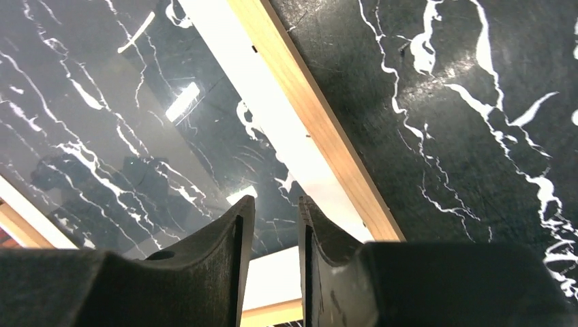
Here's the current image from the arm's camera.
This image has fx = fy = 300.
Q1. Work out how far the spot at pixel (x=395, y=231) is from the camera's viewpoint. [centimetres] Don't use digits.
A1. Twenty centimetres

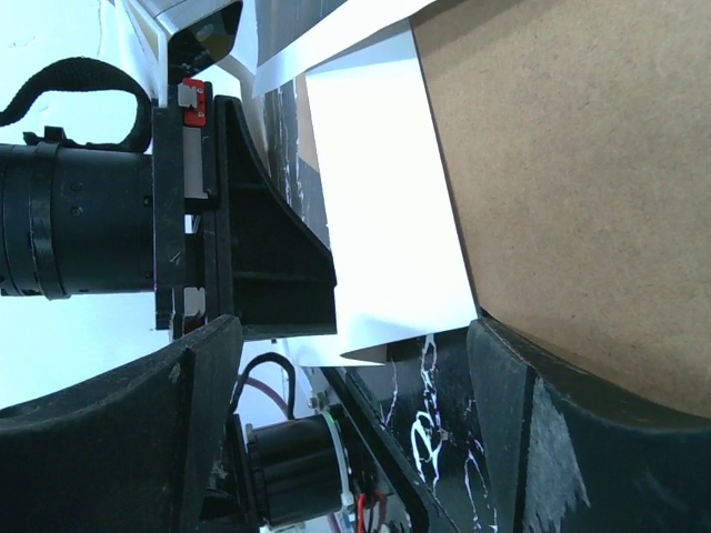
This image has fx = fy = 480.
Q2. Work out how far the spot at pixel (x=137, y=261) is from the camera's viewpoint. [centimetres] Don't use digits.
A2. Eighteen centimetres

